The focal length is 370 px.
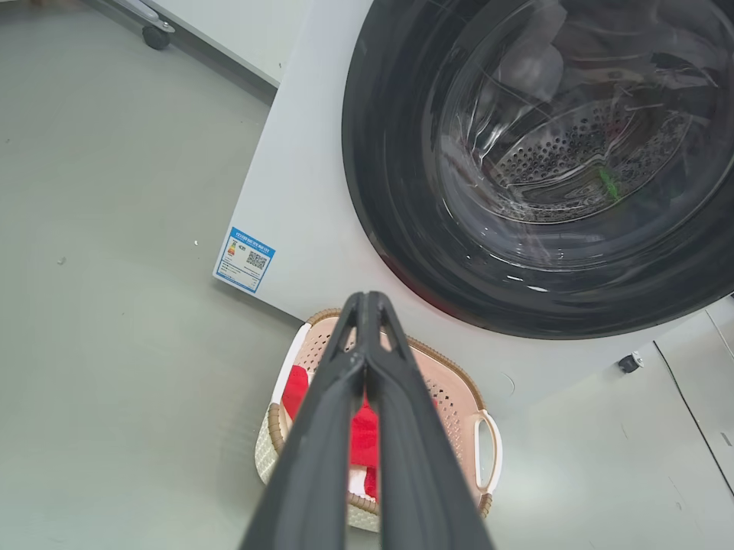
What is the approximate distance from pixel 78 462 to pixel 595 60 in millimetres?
684

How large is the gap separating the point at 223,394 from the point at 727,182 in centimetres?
65.3

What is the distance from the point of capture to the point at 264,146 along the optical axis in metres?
0.464

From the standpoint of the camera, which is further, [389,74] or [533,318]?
[533,318]

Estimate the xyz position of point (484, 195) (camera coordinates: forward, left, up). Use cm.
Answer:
(46.5, -14.5, 9.8)

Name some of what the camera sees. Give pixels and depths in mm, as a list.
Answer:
- basket [465, 397]: 544 mm

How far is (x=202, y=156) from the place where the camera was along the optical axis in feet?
2.735

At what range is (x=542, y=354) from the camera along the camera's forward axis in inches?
22.53

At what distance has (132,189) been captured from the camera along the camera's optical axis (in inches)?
26.49

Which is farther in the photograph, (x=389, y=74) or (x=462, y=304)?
(x=462, y=304)

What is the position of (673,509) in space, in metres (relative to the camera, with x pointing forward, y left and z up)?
(0.922, -0.814, -0.619)

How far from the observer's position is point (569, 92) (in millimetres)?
395

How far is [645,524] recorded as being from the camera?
2.714ft

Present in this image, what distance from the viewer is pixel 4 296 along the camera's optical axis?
1.488 feet

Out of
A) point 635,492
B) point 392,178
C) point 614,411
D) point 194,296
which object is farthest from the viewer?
point 614,411

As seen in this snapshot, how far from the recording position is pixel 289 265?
55.8 centimetres

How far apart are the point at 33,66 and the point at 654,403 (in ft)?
6.345

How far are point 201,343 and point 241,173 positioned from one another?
45.9cm
